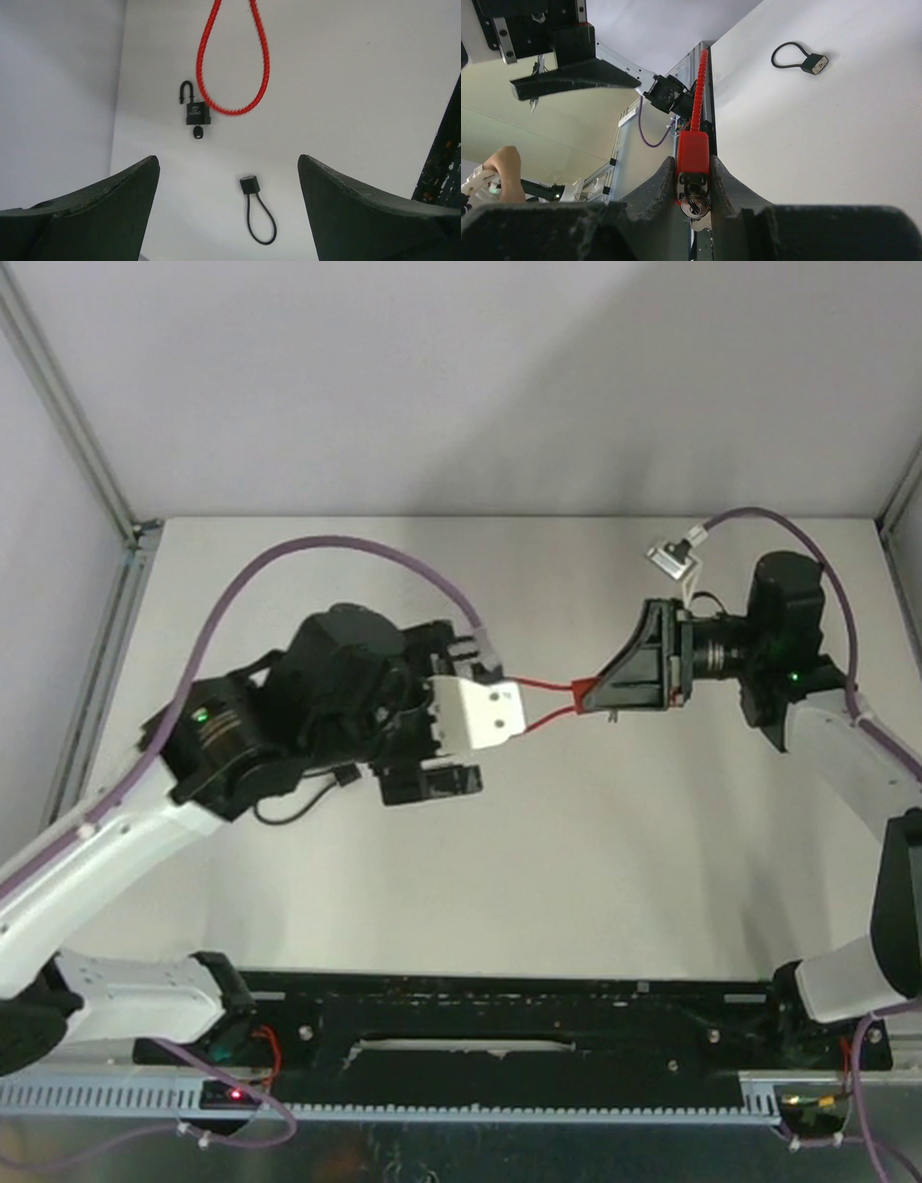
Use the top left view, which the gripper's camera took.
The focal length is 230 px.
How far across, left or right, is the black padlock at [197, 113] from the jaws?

left: 2.8 inches

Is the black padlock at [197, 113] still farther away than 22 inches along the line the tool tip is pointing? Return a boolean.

false

